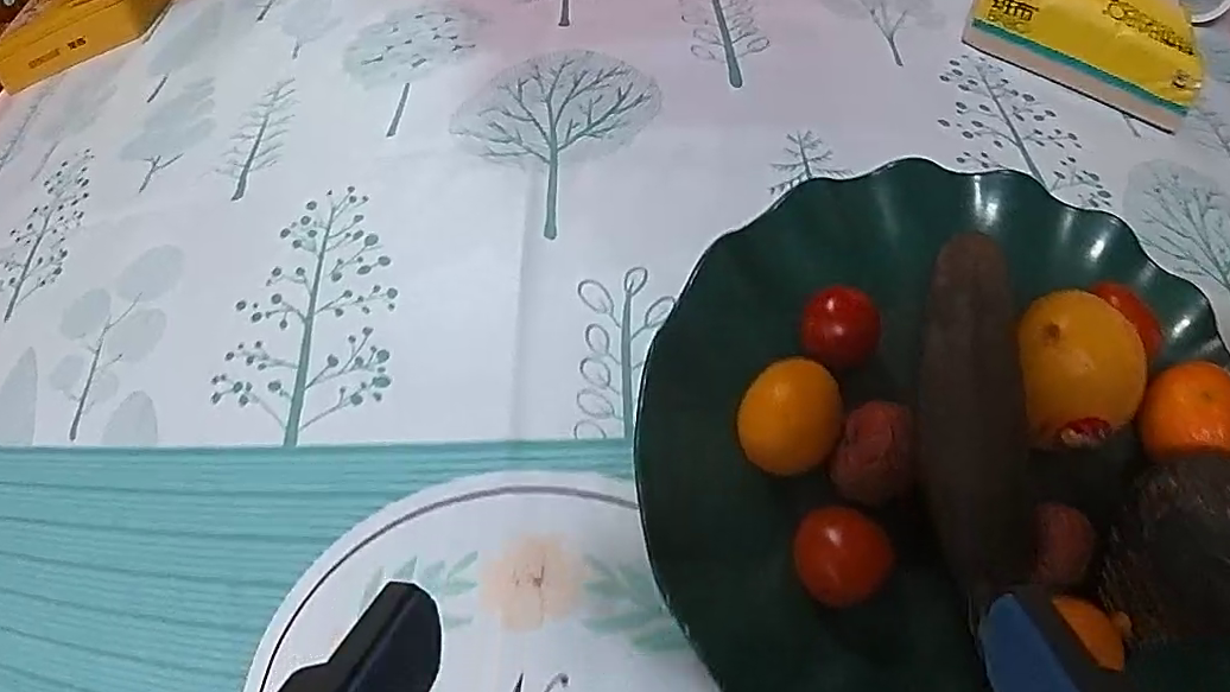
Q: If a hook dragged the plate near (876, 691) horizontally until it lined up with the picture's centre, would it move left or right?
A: left
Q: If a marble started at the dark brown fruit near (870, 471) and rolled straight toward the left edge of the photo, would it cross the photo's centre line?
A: yes
